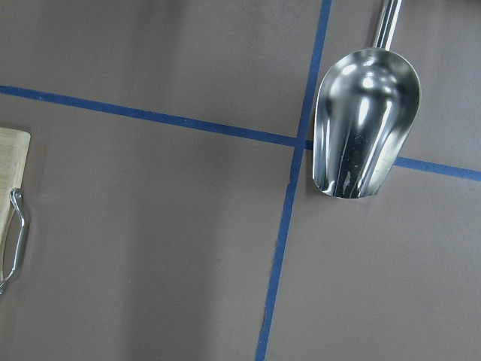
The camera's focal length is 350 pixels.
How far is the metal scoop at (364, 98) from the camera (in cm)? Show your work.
Real size ≈ 9.5 cm
Edges: (317, 95), (419, 102)
Apparent size = √((419 − 317)² + (102 − 95)²) = 102 px
Depth = focal length × real size ÷ apparent size = 350 × 9.5 ÷ 102 = 32.6 cm
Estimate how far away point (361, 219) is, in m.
0.369
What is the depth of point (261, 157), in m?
0.373
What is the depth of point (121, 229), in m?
0.374
